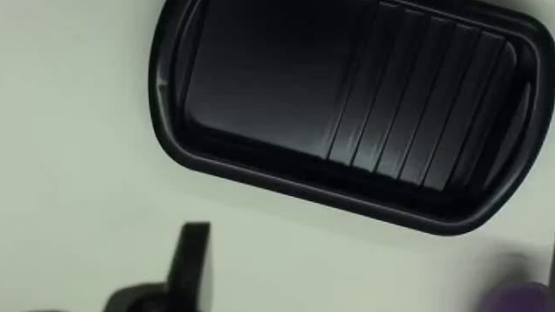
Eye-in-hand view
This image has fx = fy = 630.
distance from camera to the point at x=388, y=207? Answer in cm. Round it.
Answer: The distance from the camera to the point at x=388, y=207 is 44cm.
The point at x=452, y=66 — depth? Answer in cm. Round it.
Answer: The point at x=452, y=66 appears at a camera distance of 42cm.
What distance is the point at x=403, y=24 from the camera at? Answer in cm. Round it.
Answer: Seen from the camera, the point at x=403, y=24 lies at a depth of 41cm.
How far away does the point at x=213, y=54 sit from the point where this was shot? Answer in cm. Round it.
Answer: The range from the camera to the point at x=213, y=54 is 42cm.
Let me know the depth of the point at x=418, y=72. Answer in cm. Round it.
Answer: The point at x=418, y=72 lies at roughly 42cm from the camera.
